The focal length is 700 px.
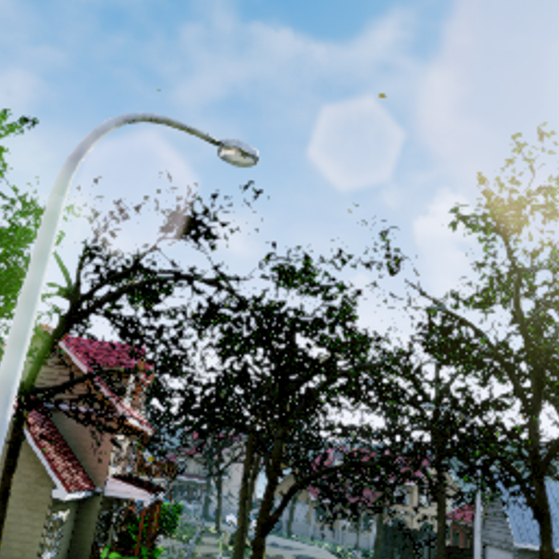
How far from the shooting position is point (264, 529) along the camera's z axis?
19607mm

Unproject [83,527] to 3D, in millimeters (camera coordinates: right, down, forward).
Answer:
(-8039, 9697, 30179)

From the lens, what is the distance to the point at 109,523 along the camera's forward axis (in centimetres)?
3303

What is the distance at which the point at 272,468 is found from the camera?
1989 cm

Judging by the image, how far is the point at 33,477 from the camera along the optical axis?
25.7 meters

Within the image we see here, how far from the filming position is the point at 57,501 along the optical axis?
86.3 ft

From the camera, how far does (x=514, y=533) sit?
40.5 metres

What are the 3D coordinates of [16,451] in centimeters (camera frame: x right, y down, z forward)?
(-845, 522, 2320)

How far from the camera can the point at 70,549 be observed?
2996cm

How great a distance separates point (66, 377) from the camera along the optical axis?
3148cm

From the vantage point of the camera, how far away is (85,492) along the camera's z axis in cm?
2885

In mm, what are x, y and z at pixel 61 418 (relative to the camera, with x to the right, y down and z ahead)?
(-9424, 5649, 31088)
